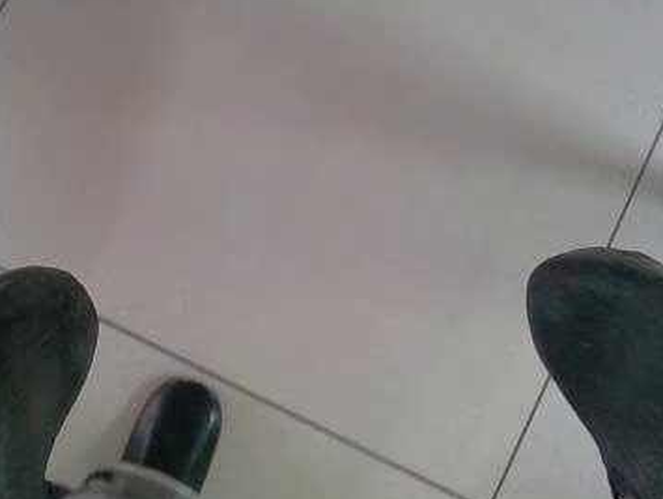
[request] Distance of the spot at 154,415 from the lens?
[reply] It's 24.3 inches away.
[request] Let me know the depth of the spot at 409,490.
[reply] 26.5 inches from the camera.
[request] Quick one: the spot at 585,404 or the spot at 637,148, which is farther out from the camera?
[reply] The spot at 637,148 sits farther back.
